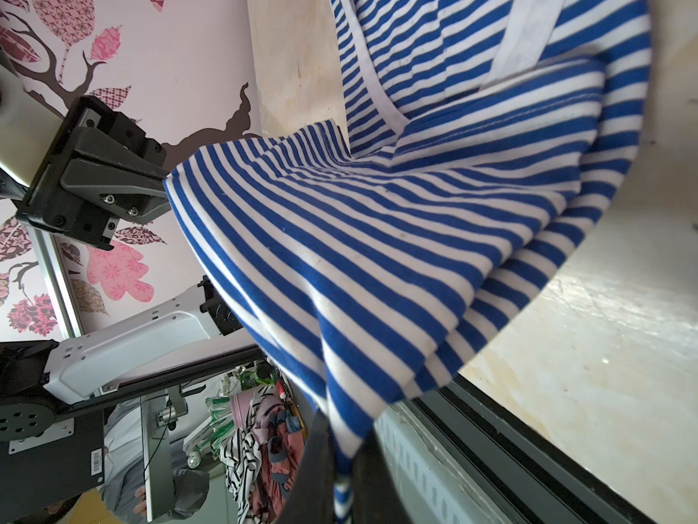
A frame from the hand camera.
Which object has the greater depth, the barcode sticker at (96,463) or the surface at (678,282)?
The barcode sticker at (96,463).
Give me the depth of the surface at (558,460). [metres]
0.147 m.
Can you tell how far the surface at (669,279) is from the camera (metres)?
0.100 m.
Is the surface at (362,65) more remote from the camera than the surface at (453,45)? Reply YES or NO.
YES.
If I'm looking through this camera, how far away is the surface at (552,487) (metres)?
0.154 m.
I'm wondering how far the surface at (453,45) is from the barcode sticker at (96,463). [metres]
1.077 m.
